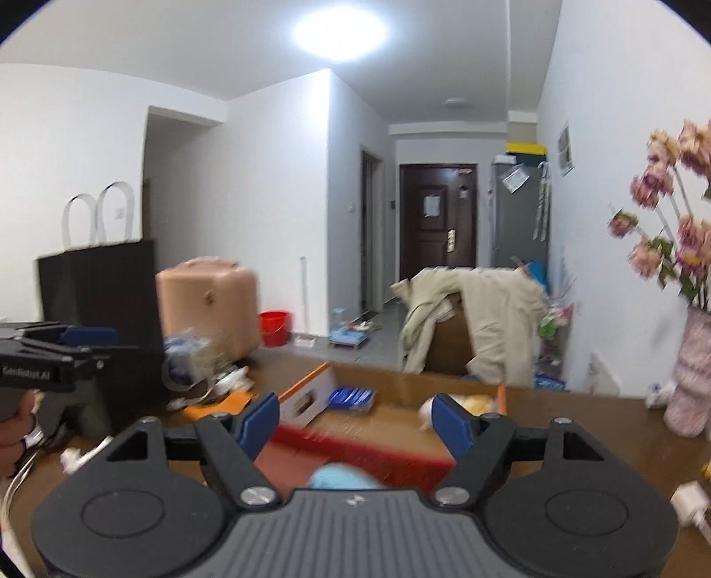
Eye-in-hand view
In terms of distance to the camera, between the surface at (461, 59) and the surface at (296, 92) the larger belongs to the surface at (296, 92).
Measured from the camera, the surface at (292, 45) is 2.00 metres away.
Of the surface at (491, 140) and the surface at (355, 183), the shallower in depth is the surface at (355, 183).
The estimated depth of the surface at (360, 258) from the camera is 3.78 metres.
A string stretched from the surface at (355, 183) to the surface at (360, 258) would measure 0.87 metres.
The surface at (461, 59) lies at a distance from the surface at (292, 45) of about 1.47 metres.
